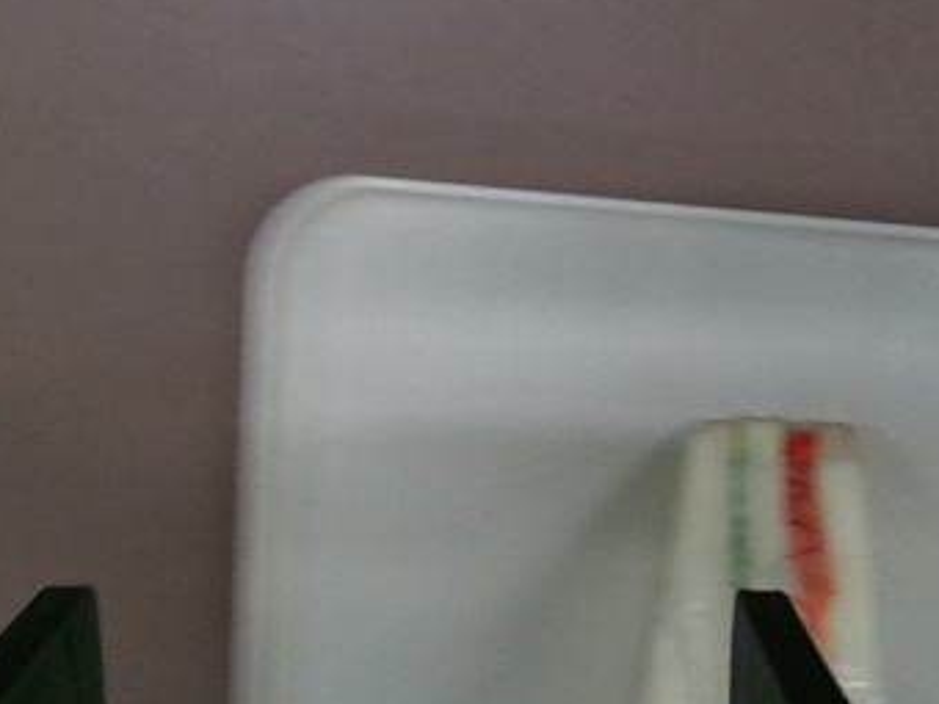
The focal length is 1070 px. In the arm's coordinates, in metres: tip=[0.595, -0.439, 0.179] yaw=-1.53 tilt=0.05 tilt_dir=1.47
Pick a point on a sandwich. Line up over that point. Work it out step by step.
Sandwich: at (708, 639)
Where the gripper would land: (489, 341)
Offset right in the image ≈ 0.063 m
Offset up in the image ≈ -0.078 m
Image right, in the arm's axes = (cos(yaw), sin(yaw)) = (cos(-1.53), sin(-1.53)) = (0.041, -0.999)
Image up, in the arm's axes = (-sin(yaw), cos(yaw)) = (0.999, 0.041)
Move = offset right × image right + offset up × image up = 0.063 × (0.041, -0.999) + (-0.078) × (0.999, 0.041) = (-0.075, -0.066) m
Goal = tip + move = (0.595, -0.439) + (-0.075, -0.066) = (0.520, -0.505) m
Distance to move = √((-0.075)² + (-0.066)²) = 0.100 m
Lined up already (within 0.02 m)? 0.100 ≥ 0.02, so no
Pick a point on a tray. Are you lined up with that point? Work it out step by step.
Tray: at (446, 415)
Where the gripper would land: (489, 341)
Offset right in the image ≈ -0.014 m
Offset up in the image ≈ -0.024 m
Image right, in the arm's axes = (cos(yaw), sin(yaw)) = (cos(-1.53), sin(-1.53)) = (0.041, -0.999)
Image up, in the arm's axes = (-sin(yaw), cos(yaw)) = (0.999, 0.041)
Move = offset right × image right + offset up × image up = -0.014 × (0.041, -0.999) + (-0.024) × (0.999, 0.041) = (-0.025, 0.013) m
Goal = tip + move = (0.595, -0.439) + (-0.025, 0.013) = (0.570, -0.426) m
Distance to move = √((-0.025)² + 0.013²) = 0.028 m
Lined up (within 0.02 m)? 0.028 ≥ 0.02, so no
